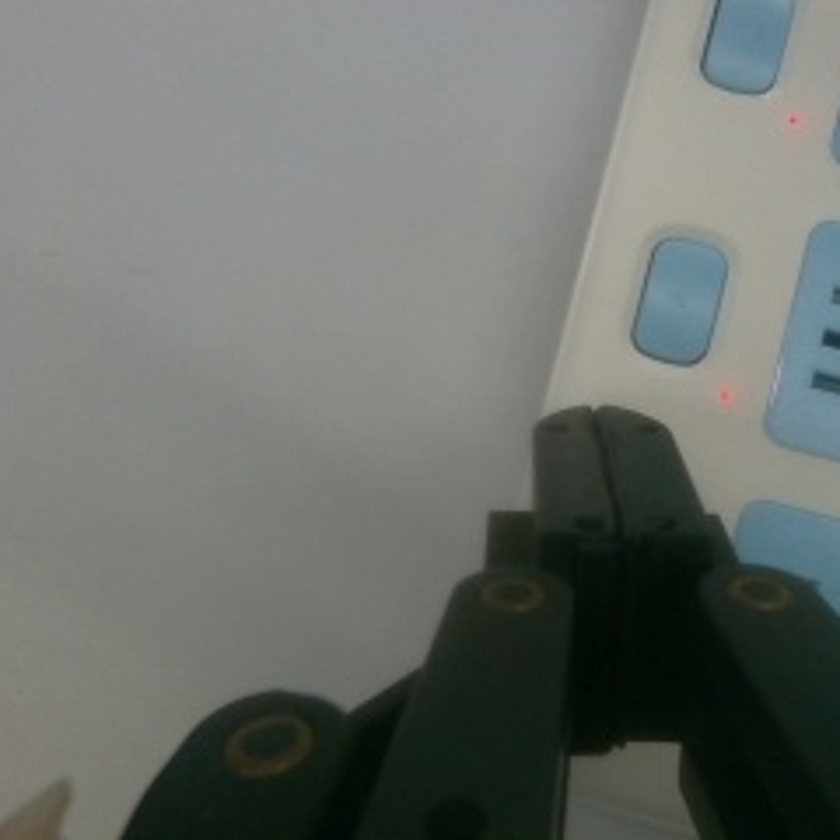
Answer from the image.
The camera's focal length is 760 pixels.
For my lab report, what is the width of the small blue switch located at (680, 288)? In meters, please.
I'd estimate 0.011 m.
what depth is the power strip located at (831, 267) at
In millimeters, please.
The depth is 111 mm.
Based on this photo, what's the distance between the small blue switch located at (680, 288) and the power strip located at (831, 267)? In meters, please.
Looks like 0.022 m.
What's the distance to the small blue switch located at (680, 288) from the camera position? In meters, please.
Somewhere near 0.112 m.
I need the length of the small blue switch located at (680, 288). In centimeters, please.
Roughly 1.8 cm.
